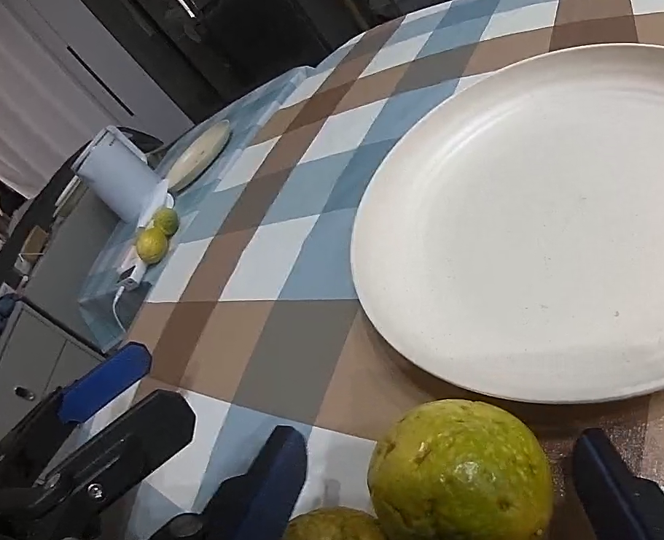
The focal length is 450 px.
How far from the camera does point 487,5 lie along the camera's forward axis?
1.259 ft

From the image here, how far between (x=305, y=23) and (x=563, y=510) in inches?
84.16

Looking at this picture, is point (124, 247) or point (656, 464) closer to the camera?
point (656, 464)

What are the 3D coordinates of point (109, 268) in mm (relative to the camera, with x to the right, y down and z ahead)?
(-528, -19, 961)

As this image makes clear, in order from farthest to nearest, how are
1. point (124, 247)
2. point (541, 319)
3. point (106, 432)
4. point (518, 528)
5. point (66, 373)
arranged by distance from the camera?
point (66, 373)
point (124, 247)
point (541, 319)
point (106, 432)
point (518, 528)

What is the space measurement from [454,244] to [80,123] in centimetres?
363.4

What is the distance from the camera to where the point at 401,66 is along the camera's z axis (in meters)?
0.381

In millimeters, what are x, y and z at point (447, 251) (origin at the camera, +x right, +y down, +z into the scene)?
(51, -9, 194)

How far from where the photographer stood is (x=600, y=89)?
189 mm

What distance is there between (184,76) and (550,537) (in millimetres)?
2966

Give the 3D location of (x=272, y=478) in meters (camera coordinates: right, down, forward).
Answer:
(-0.015, 0.046, 0.093)

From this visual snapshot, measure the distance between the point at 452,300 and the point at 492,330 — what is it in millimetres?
25

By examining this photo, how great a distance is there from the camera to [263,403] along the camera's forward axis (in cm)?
21.6

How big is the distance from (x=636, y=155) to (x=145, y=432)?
218 mm

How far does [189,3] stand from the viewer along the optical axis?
1989 millimetres

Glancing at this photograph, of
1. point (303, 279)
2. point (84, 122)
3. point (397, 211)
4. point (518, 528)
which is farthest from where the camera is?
point (84, 122)

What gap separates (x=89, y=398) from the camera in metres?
0.202

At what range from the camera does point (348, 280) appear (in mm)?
231

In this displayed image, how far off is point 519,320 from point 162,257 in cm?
67.3

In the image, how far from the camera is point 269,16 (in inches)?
74.63

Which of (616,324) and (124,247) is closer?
(616,324)

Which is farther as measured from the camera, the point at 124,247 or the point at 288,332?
the point at 124,247

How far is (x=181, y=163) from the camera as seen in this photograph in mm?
941
